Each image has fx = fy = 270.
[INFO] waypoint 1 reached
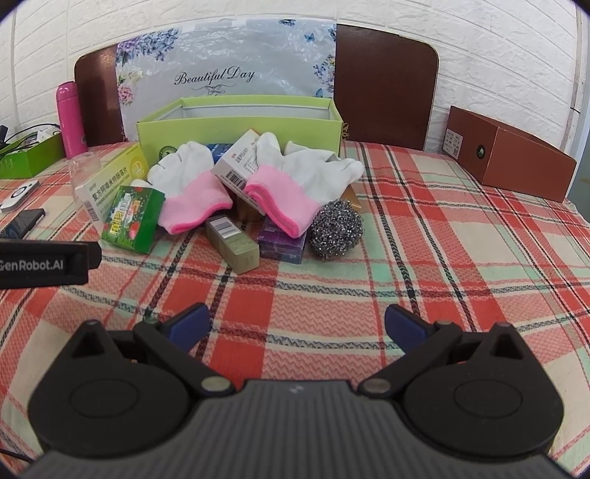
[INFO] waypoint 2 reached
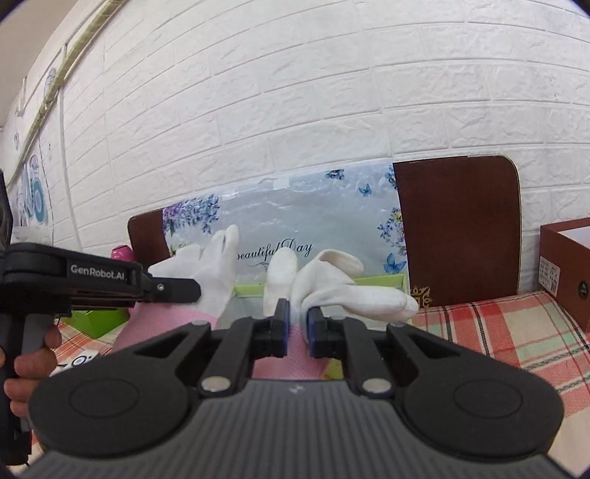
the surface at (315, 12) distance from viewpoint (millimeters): 370
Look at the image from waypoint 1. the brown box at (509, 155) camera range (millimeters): 354
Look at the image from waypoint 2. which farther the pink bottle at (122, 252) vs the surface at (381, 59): pink bottle at (122, 252)
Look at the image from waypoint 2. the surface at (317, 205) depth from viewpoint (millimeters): 445
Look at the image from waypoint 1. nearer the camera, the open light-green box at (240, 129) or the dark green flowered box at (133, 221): dark green flowered box
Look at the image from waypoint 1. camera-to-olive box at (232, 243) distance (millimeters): 221
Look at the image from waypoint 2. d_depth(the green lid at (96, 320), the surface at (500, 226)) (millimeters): 164
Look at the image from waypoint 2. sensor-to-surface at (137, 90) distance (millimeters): 534
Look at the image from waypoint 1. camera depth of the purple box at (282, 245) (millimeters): 230
